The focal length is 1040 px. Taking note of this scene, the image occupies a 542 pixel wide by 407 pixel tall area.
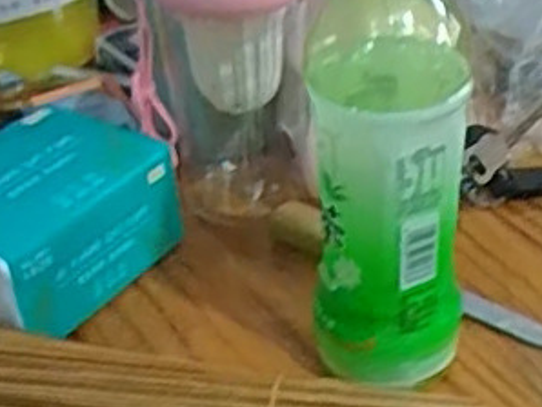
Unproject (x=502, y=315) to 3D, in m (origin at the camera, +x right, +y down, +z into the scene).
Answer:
(0.112, 0.054, 0.495)

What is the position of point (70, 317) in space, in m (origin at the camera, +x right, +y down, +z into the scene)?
(-0.098, 0.056, 0.512)

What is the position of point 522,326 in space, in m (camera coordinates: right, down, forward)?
(0.122, 0.059, 0.493)

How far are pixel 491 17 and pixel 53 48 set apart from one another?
0.963ft

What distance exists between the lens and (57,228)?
1.611 feet

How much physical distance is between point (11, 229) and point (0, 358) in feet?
0.216

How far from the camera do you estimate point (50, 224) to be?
0.491 m

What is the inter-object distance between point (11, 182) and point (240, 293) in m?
0.131

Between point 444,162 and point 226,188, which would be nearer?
point 444,162

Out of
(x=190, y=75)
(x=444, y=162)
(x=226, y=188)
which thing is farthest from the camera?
(x=226, y=188)

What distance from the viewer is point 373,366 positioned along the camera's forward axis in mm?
450

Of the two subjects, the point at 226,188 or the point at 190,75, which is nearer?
the point at 190,75

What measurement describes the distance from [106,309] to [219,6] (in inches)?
6.36

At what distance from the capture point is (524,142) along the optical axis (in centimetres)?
60.1

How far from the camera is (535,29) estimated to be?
1.981 ft

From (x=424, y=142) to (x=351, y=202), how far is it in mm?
42

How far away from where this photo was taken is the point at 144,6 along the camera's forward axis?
0.518 meters

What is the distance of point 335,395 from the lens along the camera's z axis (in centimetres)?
42.6

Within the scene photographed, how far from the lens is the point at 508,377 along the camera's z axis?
1.554ft

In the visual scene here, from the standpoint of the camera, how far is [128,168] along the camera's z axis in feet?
1.705

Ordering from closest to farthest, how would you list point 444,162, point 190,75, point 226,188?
point 444,162 → point 190,75 → point 226,188

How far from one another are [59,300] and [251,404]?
0.128 m
